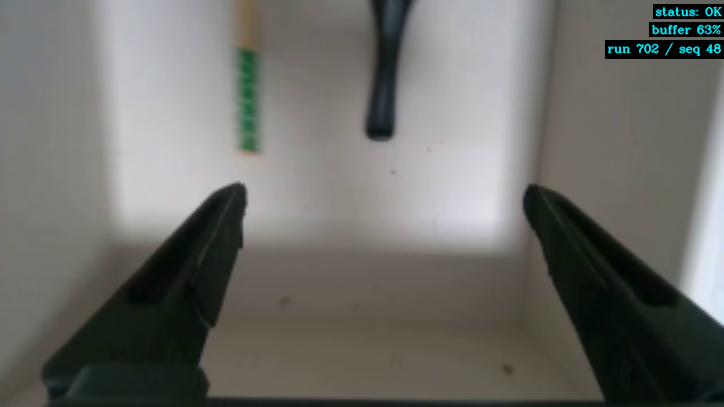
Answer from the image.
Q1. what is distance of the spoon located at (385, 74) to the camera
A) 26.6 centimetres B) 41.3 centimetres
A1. A

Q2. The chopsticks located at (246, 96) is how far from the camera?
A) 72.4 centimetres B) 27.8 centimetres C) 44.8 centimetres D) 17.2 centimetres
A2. B

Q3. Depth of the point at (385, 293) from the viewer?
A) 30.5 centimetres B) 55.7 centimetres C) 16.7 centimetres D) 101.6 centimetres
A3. A

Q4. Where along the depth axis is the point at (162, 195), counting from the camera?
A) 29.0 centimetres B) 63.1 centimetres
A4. A

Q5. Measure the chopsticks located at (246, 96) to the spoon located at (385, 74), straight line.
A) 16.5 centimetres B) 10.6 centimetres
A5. B

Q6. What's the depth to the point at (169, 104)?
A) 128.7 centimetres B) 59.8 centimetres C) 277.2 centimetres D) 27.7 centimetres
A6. D

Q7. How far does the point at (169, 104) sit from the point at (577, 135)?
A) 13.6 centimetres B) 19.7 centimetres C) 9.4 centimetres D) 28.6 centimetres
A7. D

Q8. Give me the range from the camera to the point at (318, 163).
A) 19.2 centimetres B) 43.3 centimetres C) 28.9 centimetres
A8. C

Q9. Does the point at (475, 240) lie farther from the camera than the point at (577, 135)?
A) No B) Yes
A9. B

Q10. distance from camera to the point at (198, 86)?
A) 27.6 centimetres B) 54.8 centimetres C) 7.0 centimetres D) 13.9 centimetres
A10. A

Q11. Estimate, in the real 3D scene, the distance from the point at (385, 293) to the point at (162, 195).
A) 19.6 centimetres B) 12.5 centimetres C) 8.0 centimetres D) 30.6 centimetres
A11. A

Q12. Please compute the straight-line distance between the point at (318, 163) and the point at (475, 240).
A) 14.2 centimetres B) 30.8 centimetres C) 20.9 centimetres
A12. A

